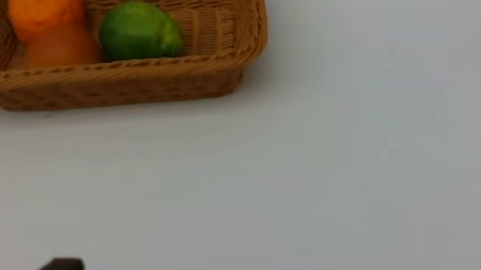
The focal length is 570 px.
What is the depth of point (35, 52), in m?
0.540
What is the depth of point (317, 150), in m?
0.514
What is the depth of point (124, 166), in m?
0.512
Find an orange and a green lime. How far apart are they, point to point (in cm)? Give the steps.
Orange: at (42, 4), depth ≈ 57.8 cm
Green lime: at (136, 29), depth ≈ 54.7 cm
Gap in the image plane ≈ 10.5 cm
Depth gap = 57.8 - 54.7 = 3.1 cm
Straight-line distance = √(gap in the image plane² + depth gap²) = √(10.5² + 3.1²) = 10.9 cm
